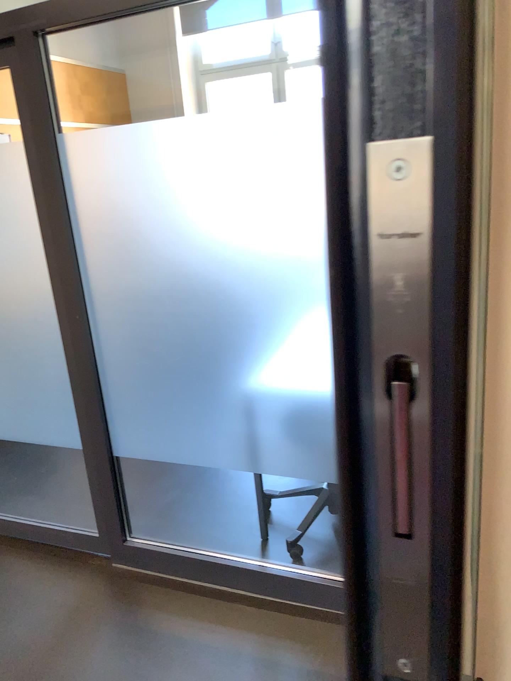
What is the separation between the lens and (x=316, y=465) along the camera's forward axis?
1.96m

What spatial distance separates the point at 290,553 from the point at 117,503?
2.50 feet

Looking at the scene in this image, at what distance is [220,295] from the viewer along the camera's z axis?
74.9 inches

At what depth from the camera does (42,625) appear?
2123 millimetres

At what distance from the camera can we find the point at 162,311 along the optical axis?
6.58 ft

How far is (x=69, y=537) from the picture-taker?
8.32 ft

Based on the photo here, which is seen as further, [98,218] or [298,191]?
[98,218]

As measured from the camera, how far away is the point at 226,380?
6.55 feet

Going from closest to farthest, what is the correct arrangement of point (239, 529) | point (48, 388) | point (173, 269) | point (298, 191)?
point (298, 191) → point (173, 269) → point (48, 388) → point (239, 529)

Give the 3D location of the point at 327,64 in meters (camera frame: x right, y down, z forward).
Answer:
(0.03, -0.13, 0.27)

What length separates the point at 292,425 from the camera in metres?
1.95

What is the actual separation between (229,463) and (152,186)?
3.32ft

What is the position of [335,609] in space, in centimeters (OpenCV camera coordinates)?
(29, 100, 205)

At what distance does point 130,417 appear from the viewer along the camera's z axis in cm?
221

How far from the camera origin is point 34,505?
2891 millimetres

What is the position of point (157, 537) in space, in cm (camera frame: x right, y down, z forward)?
(-44, 93, 258)

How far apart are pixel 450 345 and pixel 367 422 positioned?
6 centimetres

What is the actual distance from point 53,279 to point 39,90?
2.13 feet

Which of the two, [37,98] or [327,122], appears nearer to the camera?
[327,122]

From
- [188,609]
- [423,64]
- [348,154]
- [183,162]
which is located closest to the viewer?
[423,64]

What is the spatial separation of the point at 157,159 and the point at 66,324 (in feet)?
2.44

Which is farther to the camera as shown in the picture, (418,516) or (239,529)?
(239,529)

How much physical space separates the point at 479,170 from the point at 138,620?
2.21 meters
